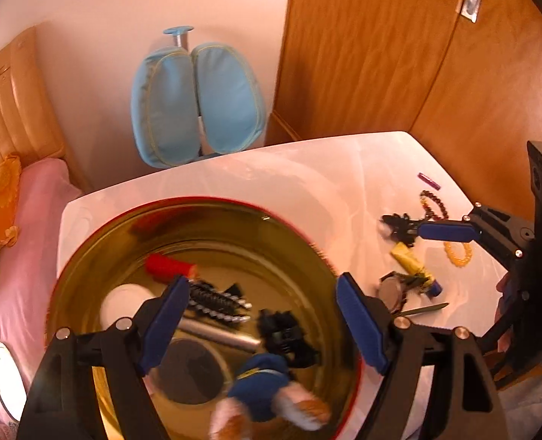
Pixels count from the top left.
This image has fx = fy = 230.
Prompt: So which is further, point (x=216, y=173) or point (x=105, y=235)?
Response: point (x=216, y=173)

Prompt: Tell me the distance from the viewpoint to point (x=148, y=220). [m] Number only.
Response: 0.206

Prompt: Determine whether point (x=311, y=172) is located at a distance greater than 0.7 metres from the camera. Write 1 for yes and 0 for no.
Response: 0

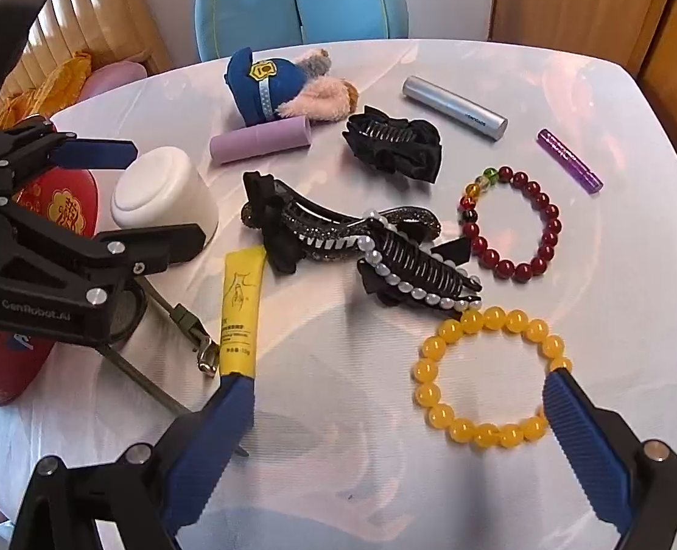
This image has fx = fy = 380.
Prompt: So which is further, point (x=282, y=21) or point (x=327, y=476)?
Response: point (x=282, y=21)

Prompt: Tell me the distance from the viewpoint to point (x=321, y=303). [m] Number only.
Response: 0.200

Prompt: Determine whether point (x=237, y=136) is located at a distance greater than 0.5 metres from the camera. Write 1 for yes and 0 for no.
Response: 0

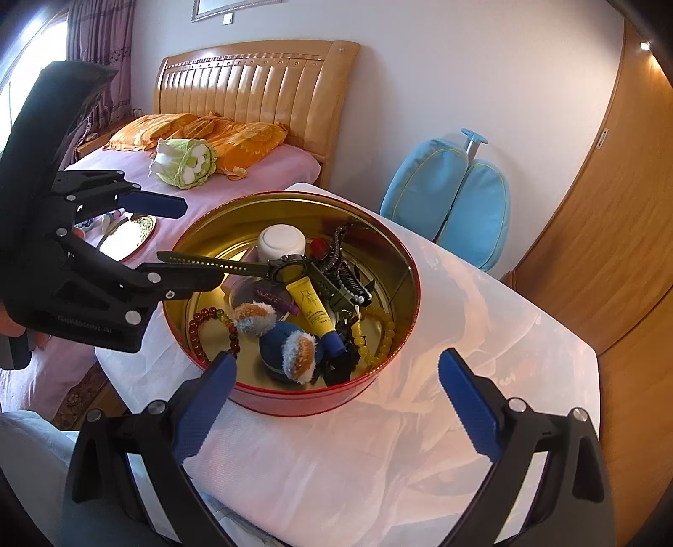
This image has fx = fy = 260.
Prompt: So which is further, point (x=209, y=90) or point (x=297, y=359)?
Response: point (x=209, y=90)

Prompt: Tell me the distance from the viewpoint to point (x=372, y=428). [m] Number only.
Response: 0.230

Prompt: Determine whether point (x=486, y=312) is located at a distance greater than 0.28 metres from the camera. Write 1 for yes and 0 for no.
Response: 1

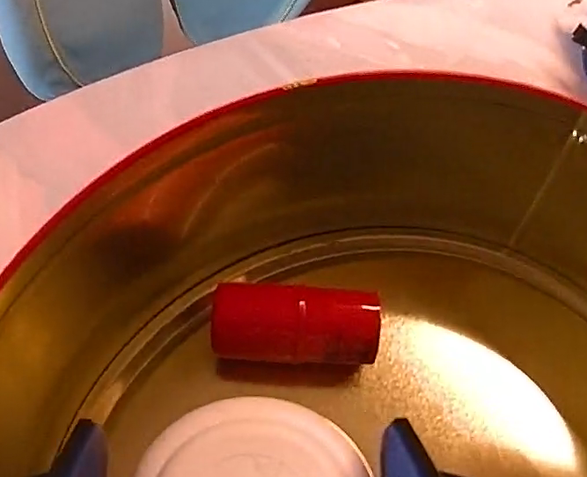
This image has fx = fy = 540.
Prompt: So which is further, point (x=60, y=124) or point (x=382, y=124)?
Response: point (x=60, y=124)

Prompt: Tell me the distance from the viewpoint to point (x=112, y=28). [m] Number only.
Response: 0.587

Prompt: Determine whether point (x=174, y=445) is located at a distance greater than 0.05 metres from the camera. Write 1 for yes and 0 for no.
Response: 1

